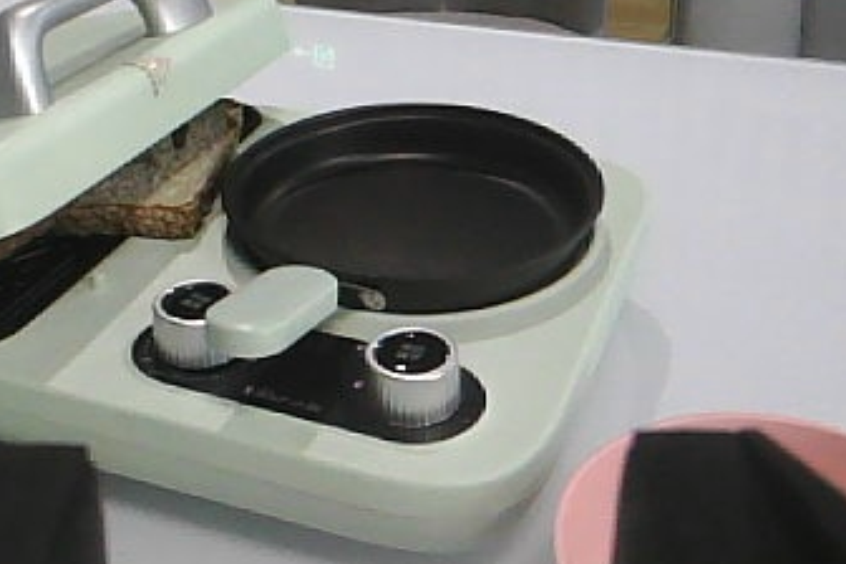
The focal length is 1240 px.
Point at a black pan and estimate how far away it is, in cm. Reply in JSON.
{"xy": [434, 207], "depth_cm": 56.0}
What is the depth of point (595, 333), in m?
0.47
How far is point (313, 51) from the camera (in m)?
0.90
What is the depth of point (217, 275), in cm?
50.7
